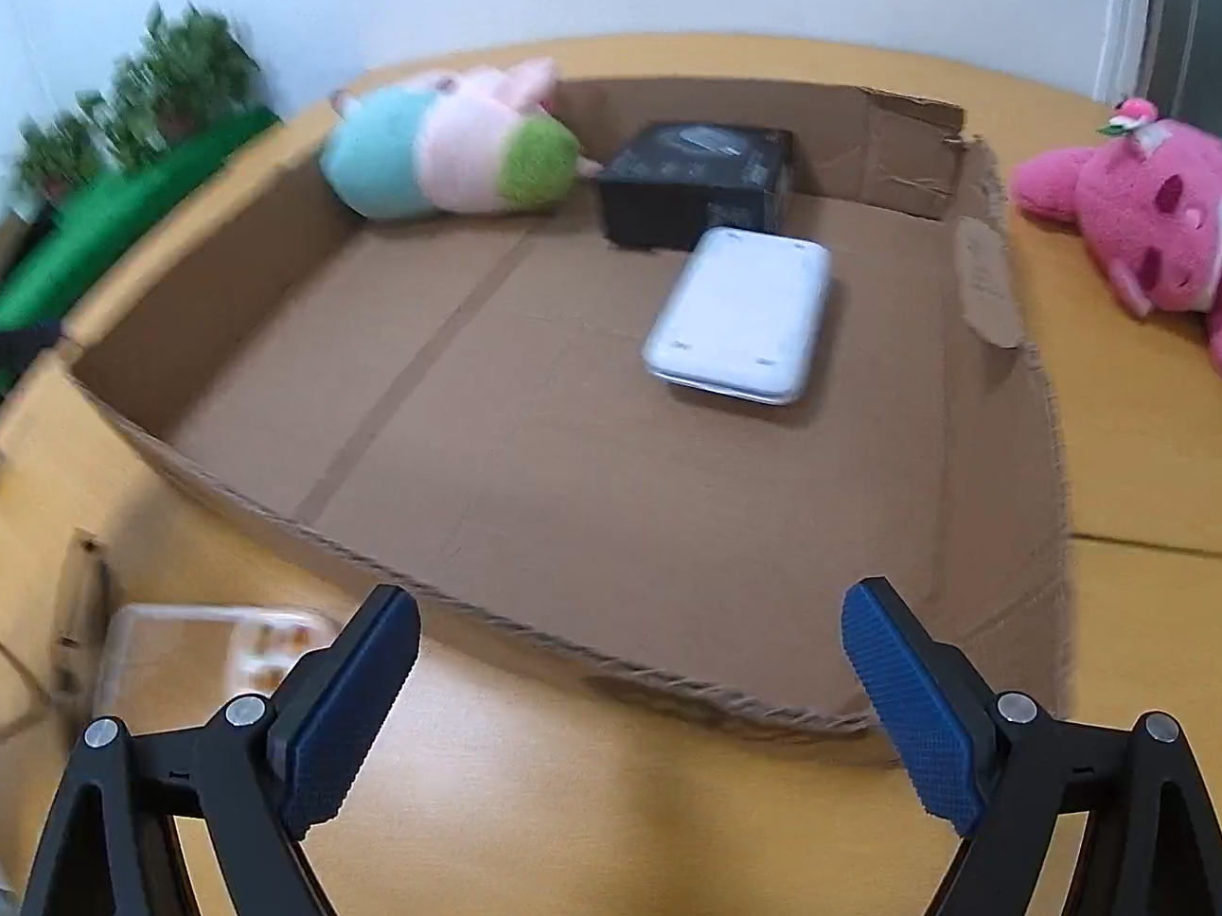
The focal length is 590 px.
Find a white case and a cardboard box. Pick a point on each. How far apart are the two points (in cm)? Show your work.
White case: pixel (740, 320), depth: about 26.3 cm
Cardboard box: pixel (435, 410), depth: about 27.9 cm
Gap in the image plane: about 15.2 cm
Depth gap = 27.9 - 26.3 = 1.6 cm
Total distance = sqrt(gap in the image plane^2 + depth gap^2) = sqrt(15.2^2 + 1.6^2) = 15.3 cm
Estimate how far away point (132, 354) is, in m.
0.252
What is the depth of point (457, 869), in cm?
14.9
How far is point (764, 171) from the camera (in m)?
0.307
